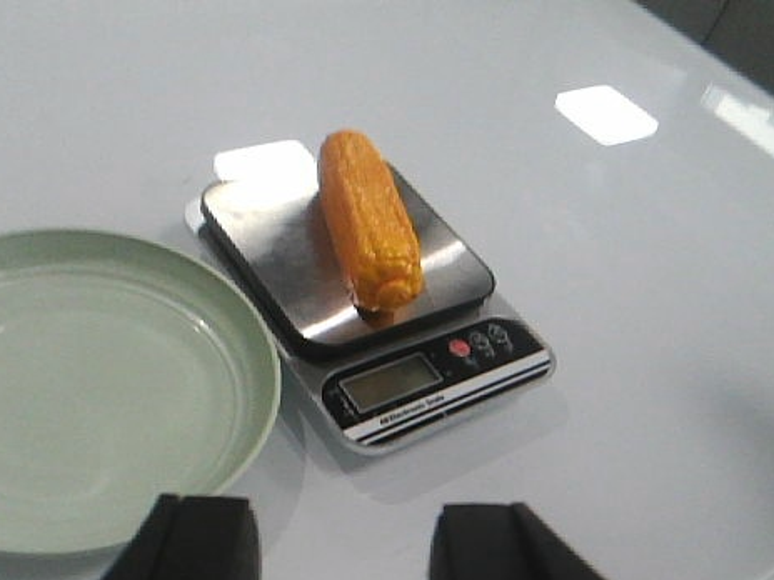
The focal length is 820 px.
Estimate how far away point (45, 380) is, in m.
0.404
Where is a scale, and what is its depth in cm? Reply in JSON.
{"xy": [389, 379], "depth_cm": 42.8}
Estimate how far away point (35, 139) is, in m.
0.545
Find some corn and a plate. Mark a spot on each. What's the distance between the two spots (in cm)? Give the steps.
Corn: at (374, 237), depth ≈ 41.8 cm
Plate: at (40, 382), depth ≈ 40.2 cm
Gap across the image ≈ 18.0 cm
Depth gap = 41.8 − 40.2 = 1.6 cm
Total distance = √(gap across the image² + depth gap²) = √(18.0² + 1.6²) = 18.1 cm
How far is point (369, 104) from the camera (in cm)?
66.3
